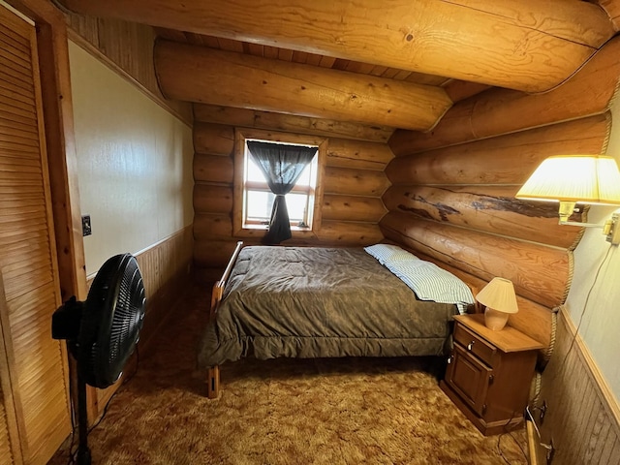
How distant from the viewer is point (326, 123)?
3363 mm

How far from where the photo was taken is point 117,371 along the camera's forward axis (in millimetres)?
973

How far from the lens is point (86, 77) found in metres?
1.33

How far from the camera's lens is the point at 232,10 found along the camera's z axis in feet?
4.02

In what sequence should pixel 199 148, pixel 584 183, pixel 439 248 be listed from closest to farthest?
pixel 584 183, pixel 439 248, pixel 199 148

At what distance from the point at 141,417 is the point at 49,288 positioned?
909 millimetres

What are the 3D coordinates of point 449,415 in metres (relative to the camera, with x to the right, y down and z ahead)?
(0.92, 1.20, 1.71)

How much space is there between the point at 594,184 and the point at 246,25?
1715 millimetres

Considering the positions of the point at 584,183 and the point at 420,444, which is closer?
the point at 584,183

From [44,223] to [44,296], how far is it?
34 cm

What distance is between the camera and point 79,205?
131cm

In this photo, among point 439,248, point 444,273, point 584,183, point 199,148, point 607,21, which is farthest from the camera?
point 199,148

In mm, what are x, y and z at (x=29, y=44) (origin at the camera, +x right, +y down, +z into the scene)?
(-1146, -770, 1068)

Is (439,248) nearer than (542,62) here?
No

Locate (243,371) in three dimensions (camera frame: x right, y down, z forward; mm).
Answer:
(-500, 1046, 1969)

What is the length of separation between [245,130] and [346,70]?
1402 millimetres

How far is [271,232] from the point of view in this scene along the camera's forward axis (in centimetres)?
348

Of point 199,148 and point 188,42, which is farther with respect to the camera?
point 199,148

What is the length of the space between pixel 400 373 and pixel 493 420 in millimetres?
632

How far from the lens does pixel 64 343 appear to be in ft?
4.32

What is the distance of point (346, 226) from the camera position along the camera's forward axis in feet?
12.2

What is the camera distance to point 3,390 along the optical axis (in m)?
1.01

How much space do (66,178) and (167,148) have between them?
133 cm
